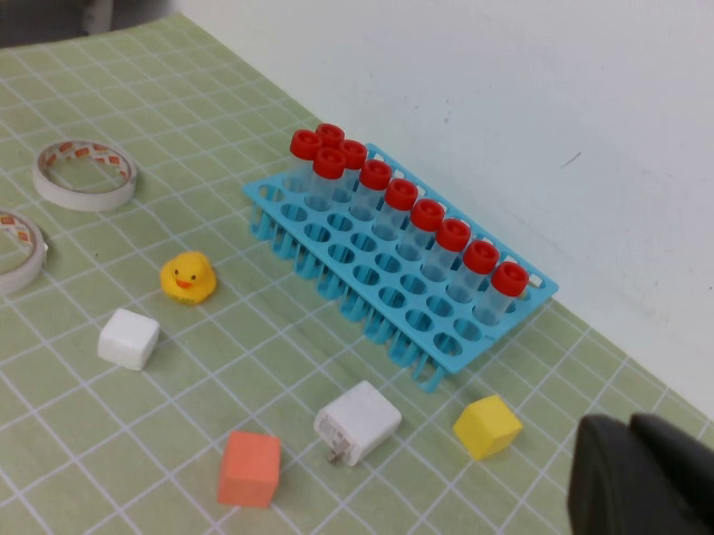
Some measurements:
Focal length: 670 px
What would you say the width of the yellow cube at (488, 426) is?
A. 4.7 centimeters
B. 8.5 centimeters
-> A.
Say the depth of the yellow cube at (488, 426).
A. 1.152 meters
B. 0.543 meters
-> B.
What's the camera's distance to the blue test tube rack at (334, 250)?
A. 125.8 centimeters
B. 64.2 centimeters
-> B.
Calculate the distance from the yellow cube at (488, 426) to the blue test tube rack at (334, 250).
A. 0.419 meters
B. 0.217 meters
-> B.
